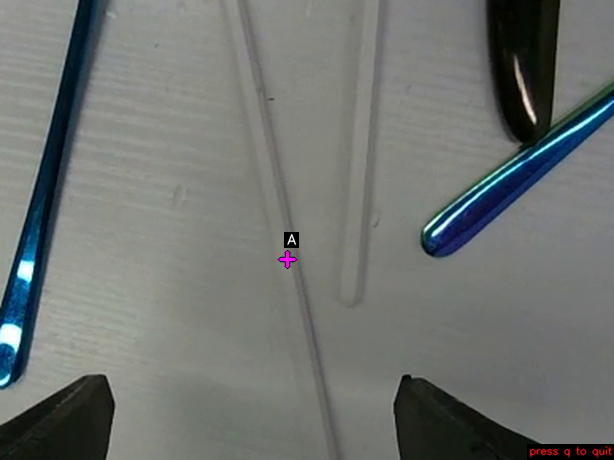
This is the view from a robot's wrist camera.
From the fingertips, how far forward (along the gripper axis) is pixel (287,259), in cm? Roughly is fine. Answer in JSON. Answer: {"value_cm": 4}
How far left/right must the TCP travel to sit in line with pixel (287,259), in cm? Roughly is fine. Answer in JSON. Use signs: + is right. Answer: {"right_cm": 1}
